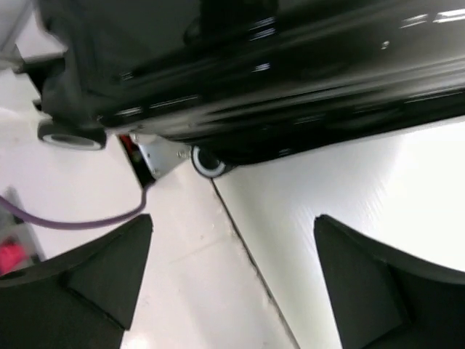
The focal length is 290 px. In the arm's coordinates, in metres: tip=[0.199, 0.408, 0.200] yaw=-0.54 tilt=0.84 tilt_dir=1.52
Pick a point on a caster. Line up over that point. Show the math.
Caster: at (206, 161)
Spot straight below the gripper: (317, 173)
Offset right in the image ~ -0.129 m
Offset up in the image ~ 0.013 m
Image right, in the arm's axes = (cos(yaw), sin(yaw)) = (cos(-0.54), sin(-0.54)) = (0.858, -0.514)
Image up, in the arm's axes = (-sin(yaw), cos(yaw)) = (0.514, 0.858)
Move = offset right * image right + offset up * image up = -0.129 * (0.858, -0.514) + 0.013 * (0.514, 0.858) = (-0.104, 0.077) m
Goal = tip + move = (0.199, 0.408) + (-0.104, 0.077) = (0.095, 0.485) m
Length of the move = sqrt((-0.104)**2 + 0.077**2) = 0.129 m
Lined up to begin with (within 0.02 m)? 0.129 >= 0.02, so no
